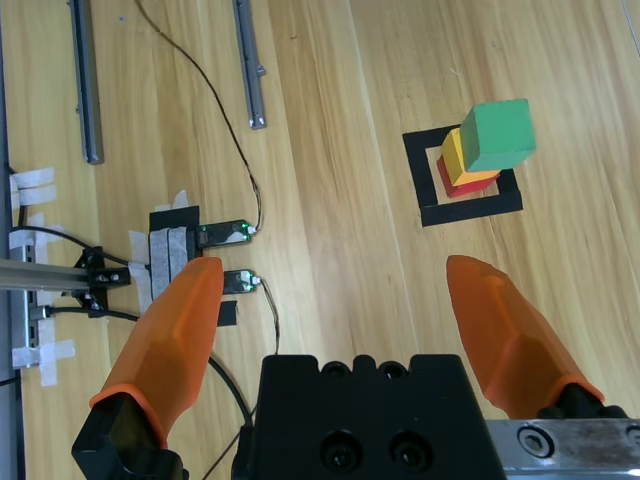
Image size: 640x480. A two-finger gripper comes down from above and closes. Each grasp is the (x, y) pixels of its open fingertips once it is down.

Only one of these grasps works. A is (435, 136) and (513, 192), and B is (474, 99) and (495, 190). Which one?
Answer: B

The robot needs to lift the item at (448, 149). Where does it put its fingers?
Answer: [[459, 100], [517, 191]]

